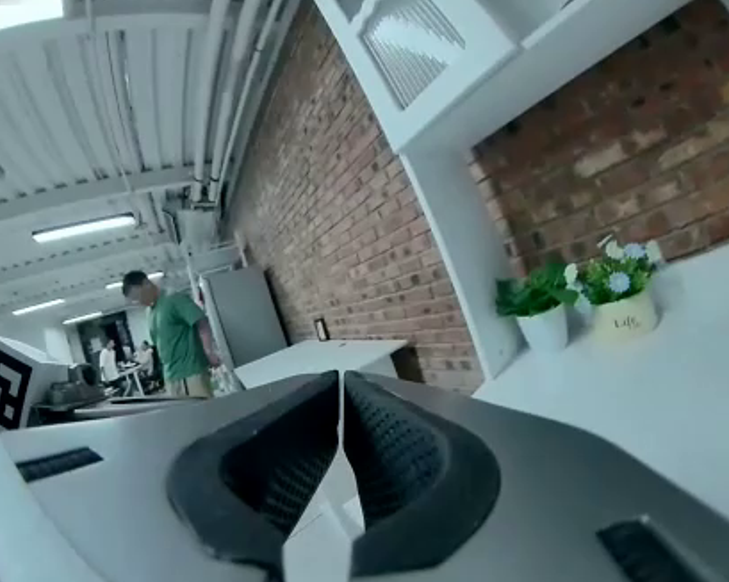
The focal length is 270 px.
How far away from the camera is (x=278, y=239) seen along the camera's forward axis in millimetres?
1958

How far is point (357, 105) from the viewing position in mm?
924

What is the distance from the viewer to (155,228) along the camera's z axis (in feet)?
11.103

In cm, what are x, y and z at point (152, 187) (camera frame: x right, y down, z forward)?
(-217.8, -98.3, 213.9)

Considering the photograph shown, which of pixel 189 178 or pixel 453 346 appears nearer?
pixel 453 346

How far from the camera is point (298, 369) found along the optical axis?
51.12 inches

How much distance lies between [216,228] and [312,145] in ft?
10.147

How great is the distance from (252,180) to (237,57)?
1.094 meters

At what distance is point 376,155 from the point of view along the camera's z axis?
37.29 inches

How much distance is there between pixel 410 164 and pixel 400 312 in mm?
732

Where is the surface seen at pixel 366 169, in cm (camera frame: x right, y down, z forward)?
(1.1, -49.2, 102.0)

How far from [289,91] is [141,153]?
72.56 inches

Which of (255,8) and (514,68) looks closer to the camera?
(514,68)

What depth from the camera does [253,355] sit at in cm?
216.6

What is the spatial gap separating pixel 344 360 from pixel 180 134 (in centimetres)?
245.3

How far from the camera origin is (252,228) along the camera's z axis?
2.417m

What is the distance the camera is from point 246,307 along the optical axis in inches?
86.21

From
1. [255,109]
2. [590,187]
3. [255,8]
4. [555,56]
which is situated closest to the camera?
[555,56]

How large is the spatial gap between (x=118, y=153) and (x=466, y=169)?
9.441ft

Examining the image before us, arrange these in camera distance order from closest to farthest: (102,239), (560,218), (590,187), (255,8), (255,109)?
1. (590,187)
2. (560,218)
3. (255,8)
4. (255,109)
5. (102,239)

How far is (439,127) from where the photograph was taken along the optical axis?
0.442 meters

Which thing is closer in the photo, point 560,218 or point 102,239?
point 560,218

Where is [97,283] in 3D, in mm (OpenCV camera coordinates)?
(-4946, 94, 3711)
